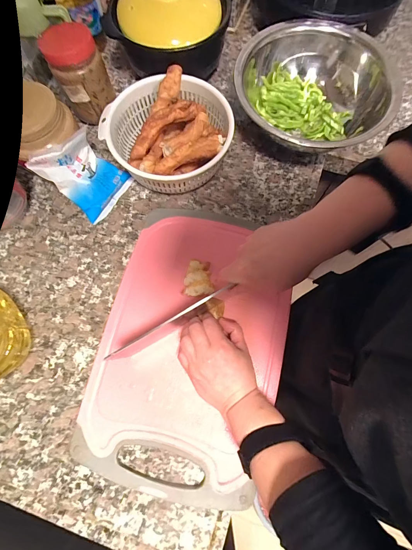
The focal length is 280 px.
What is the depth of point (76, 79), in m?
0.447
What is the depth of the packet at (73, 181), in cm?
46.9
